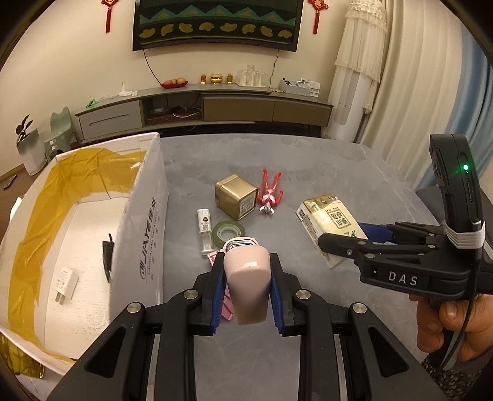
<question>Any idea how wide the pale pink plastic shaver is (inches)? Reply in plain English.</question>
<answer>Width-wise, the pale pink plastic shaver comes in at 0.9 inches.</answer>
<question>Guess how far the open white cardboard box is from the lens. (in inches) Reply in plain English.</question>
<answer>The distance from the camera to the open white cardboard box comes out to 7.2 inches.</answer>
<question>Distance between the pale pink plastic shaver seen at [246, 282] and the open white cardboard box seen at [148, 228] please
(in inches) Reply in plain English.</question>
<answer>The direct distance between the pale pink plastic shaver and the open white cardboard box works out to 5.5 inches.</answer>
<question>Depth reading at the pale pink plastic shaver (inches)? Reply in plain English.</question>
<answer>From the viewpoint of this photo, the pale pink plastic shaver is 3.6 inches away.</answer>
